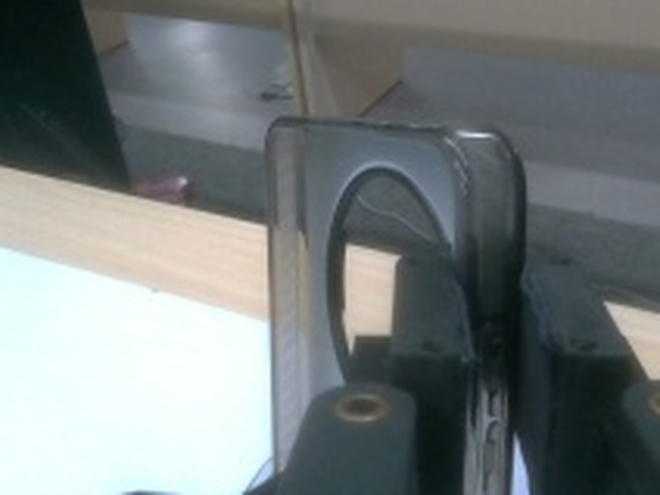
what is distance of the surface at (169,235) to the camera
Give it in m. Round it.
Approx. 0.46 m.
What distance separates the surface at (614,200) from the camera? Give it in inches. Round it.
Approx. 63 in.
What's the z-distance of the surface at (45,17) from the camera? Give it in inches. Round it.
Approx. 54 in.
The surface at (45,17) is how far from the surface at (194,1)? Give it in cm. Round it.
Approx. 52 cm.
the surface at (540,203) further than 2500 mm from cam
No.
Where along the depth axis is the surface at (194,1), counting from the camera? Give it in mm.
Approx. 1801 mm.
